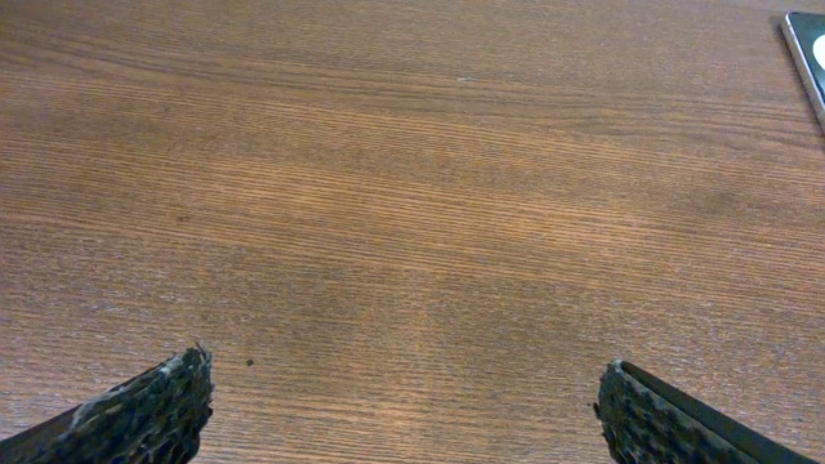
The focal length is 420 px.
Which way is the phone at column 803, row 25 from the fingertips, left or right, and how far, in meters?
0.279 meters right
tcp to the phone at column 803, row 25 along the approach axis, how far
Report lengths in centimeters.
roughly 26.2 centimeters
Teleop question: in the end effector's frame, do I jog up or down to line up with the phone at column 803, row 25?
up
